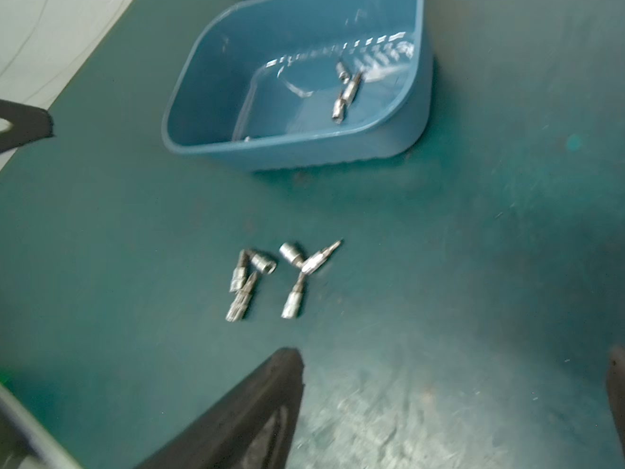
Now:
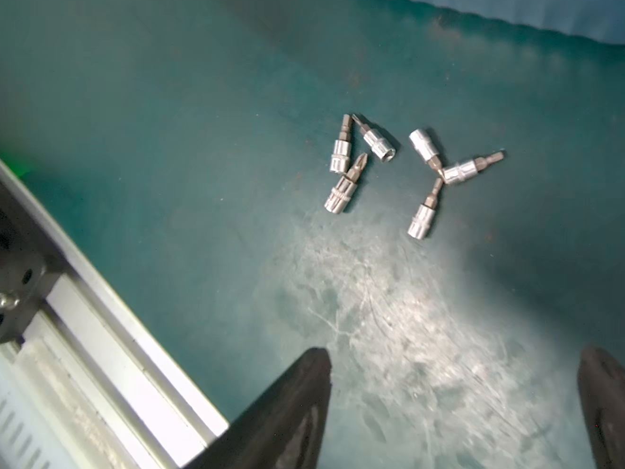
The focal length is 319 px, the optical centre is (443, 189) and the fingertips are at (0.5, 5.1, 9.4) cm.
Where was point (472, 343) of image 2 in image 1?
[336, 384]
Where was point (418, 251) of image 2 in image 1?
[294, 329]
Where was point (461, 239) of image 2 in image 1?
[322, 308]
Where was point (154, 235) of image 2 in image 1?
[107, 391]
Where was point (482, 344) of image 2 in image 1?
[342, 382]
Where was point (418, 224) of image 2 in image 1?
[289, 306]
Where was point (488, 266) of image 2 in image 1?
[341, 320]
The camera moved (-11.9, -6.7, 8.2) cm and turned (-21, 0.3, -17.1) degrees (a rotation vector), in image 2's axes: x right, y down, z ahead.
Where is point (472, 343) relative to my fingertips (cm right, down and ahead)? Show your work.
Same point in image 1: (336, 384)
Lens distortion: small
With the camera's turn undone = (336, 384) rotated by (21, -0.3, 17.1) degrees = (316, 216)
Shift in x = 316 - 472 = -156 px
Pixels from centre = 316 - 443 = -127 px
Depth = (focal length * move right - pixels from centre * move ahead) / shift = (319 * (-11.9) - (-127) * 8.2) / (-156) = (-3796.1 - (-1041.4)) / (-156) = -2754.7 / (-156) = 17.7 cm
Right of the camera ~ 1.6 cm
Down from the camera ~ 7.9 cm
From the fingertips = (right, down, depth) - fingertips = (1.6, 7.9, 17.7) - (0.5, 5.1, 9.4) = (1.1, 2.8, 8.3) cm
Between the fingers? no
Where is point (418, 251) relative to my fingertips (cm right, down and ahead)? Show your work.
Same point in image 1: (294, 329)
Lens distortion: small
With the camera's turn undone = (294, 329) rotated by (21, -0.3, 17.1) degrees = (285, 160)
Shift in x = 285 - 418 = -133 px
Pixels from centre = 285 - 443 = -158 px
Depth = (focal length * move right - pixels from centre * move ahead) / shift = (319 * (-11.9) - (-158) * 8.2) / (-133) = (-3796.1 - (-1295.6)) / (-133) = -2500.5 / (-133) = 18.8 cm
Right of the camera ~ -1.5 cm
Down from the camera ~ 3.4 cm
From the fingertips = (right, down, depth) - fingertips = (-1.5, 3.4, 18.8) - (0.5, 5.1, 9.4) = (-2.0, -1.7, 9.4) cm
Between the fingers? no
